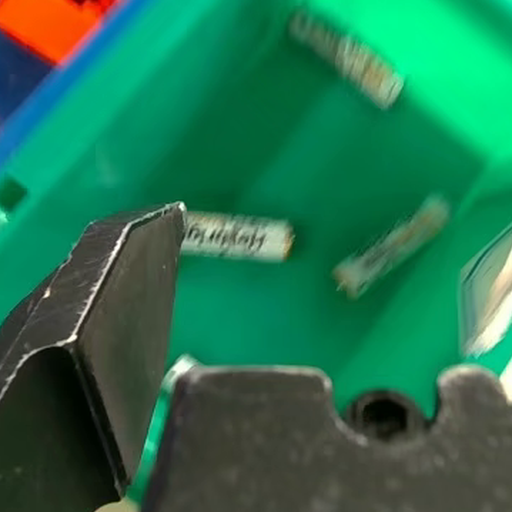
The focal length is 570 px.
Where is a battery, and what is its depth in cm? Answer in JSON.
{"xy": [357, 271], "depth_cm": 19.9}
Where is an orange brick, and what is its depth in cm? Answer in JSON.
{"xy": [33, 12], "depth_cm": 17.5}
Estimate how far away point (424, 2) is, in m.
0.160
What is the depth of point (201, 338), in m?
0.191
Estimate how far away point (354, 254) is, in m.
0.202
